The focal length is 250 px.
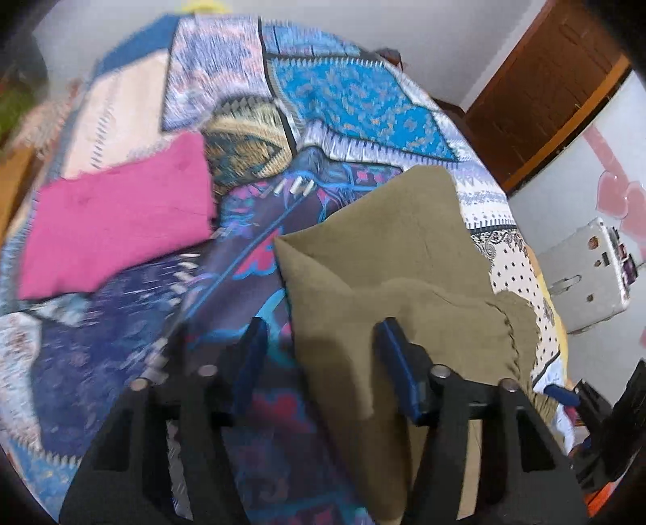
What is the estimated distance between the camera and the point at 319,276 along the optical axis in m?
0.135

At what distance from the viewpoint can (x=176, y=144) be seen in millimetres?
221

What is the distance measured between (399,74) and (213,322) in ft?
1.717

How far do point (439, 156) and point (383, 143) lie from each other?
0.104m

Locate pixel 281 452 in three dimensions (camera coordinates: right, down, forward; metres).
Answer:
(-0.022, 0.100, 0.099)

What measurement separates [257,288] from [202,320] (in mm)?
36

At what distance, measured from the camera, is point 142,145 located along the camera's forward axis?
0.238 metres

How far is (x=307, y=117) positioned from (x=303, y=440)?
0.913 feet

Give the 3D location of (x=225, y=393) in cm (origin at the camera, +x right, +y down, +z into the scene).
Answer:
(-3.2, 4.3, 6.7)

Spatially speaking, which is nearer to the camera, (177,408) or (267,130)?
(177,408)

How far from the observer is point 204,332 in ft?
0.380

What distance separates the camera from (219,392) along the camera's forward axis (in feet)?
0.221

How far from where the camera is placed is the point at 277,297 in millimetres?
138

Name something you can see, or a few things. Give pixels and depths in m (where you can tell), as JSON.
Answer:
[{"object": "white appliance", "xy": [585, 282]}, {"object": "folded pink garment", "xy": [113, 225], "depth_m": 0.172}, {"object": "pants", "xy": [387, 258], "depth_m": 0.156}, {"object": "wooden door", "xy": [541, 97]}]

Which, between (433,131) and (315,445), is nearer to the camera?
(315,445)

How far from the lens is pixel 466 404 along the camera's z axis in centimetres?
5.7

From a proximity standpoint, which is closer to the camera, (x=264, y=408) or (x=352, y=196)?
(x=264, y=408)

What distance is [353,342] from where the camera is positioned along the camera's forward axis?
0.380 ft
